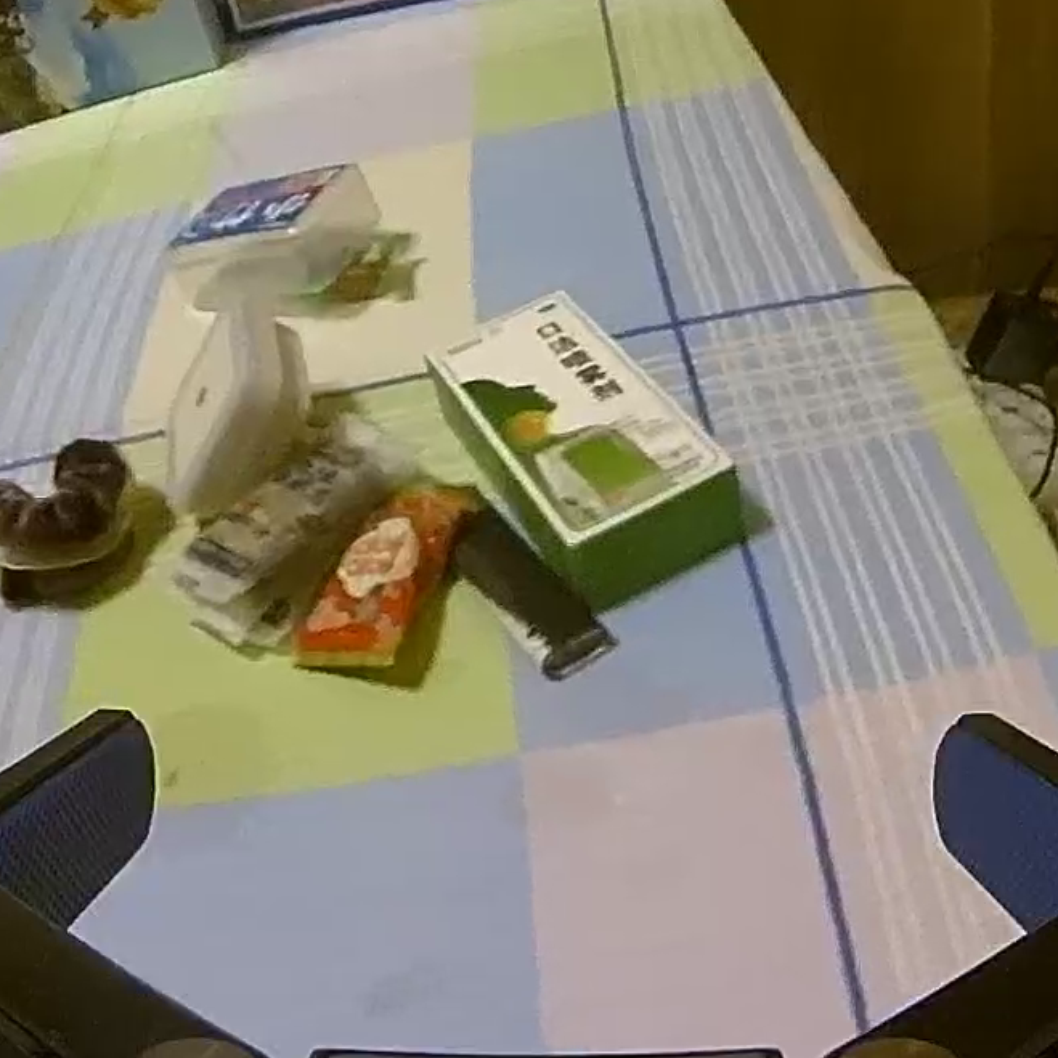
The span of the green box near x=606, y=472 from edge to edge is 6.1 cm.
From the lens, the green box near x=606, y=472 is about 36.0 cm away.
